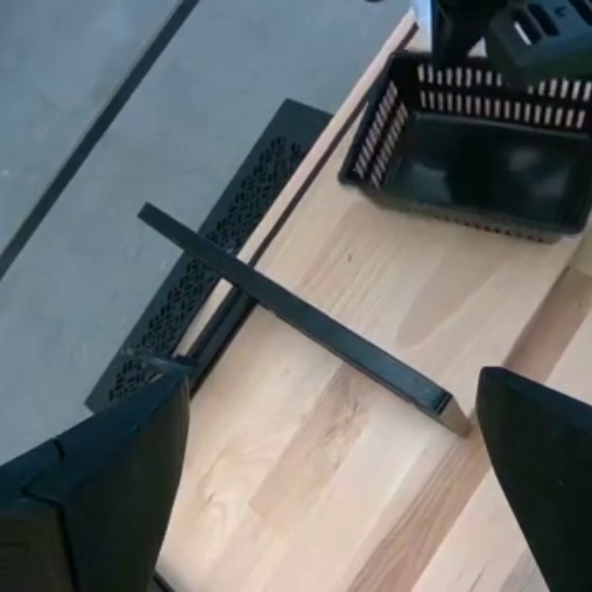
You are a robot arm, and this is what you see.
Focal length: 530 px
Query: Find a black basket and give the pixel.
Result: x=490, y=157
